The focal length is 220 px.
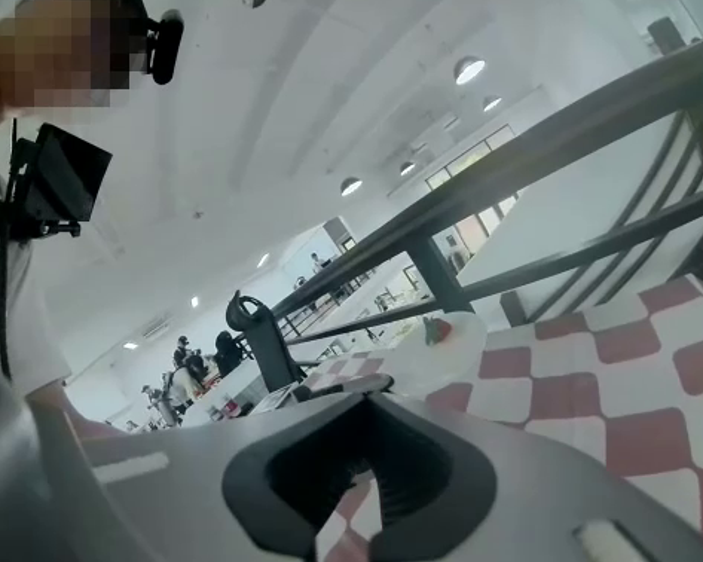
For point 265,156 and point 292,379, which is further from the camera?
point 265,156

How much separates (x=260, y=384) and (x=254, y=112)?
3.807 m

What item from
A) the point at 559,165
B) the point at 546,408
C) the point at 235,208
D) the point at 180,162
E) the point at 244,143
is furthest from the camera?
the point at 235,208

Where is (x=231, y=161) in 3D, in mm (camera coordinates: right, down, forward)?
(-2176, -2144, 3573)

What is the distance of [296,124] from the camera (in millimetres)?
3636

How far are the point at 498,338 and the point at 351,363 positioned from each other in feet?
1.503

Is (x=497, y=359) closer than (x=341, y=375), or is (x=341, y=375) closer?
(x=497, y=359)

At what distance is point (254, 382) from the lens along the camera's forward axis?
4.105ft

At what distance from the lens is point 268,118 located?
3.209 m

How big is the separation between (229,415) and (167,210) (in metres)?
4.245

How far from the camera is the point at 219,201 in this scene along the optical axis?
13.789ft

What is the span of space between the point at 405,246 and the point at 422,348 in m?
0.270

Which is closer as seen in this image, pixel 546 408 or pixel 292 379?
pixel 546 408

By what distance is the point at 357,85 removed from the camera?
3.372m

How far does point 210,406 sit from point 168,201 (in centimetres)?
397.8

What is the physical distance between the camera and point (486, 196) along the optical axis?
0.345m

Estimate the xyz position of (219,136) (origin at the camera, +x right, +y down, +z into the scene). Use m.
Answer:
(-2.097, -2.270, 2.961)

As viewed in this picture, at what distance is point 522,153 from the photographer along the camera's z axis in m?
0.273

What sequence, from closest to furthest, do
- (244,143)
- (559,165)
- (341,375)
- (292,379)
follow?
(559,165) → (341,375) → (292,379) → (244,143)

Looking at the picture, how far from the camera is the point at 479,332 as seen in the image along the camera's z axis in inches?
10.36

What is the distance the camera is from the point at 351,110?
3.904m

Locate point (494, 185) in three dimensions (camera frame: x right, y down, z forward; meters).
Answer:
(0.239, -0.165, 0.324)

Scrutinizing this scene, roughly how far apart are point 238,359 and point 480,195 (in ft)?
10.228
